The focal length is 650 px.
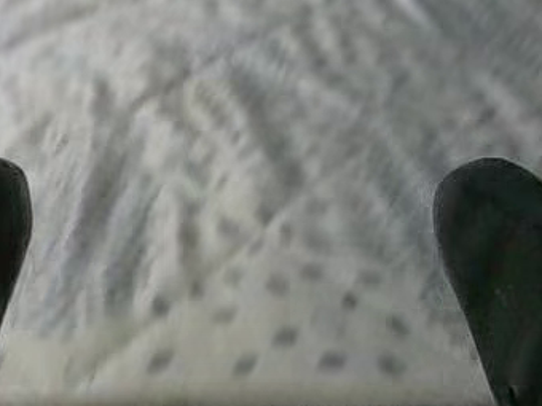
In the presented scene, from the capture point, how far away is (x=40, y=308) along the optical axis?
217 mm

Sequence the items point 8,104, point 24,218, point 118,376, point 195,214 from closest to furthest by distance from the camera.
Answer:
point 24,218
point 118,376
point 195,214
point 8,104

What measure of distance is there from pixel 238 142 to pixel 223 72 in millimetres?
63

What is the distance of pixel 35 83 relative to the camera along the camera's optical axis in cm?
32.0

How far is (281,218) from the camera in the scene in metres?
0.258

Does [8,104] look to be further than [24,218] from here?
Yes

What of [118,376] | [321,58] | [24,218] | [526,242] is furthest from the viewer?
[321,58]

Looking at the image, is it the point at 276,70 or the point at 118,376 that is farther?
the point at 276,70

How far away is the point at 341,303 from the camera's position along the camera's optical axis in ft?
0.754

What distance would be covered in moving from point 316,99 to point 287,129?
32 mm

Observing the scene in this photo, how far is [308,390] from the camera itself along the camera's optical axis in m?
0.205

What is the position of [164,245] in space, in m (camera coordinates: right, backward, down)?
(-0.040, -0.242, 0.016)

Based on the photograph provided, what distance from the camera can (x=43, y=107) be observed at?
0.304 metres

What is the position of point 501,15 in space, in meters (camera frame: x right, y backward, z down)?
(0.144, -0.418, -0.118)

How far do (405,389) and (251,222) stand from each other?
0.083m

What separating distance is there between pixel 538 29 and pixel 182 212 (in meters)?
0.269

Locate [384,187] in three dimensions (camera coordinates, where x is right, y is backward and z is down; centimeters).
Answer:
(4.7, -27.7, -0.7)

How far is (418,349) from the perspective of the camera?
0.219 metres

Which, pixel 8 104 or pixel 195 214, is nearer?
pixel 195 214

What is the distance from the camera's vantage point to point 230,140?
0.293 metres

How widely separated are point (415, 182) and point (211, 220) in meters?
0.089

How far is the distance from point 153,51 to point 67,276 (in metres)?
0.166

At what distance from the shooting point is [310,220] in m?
0.258
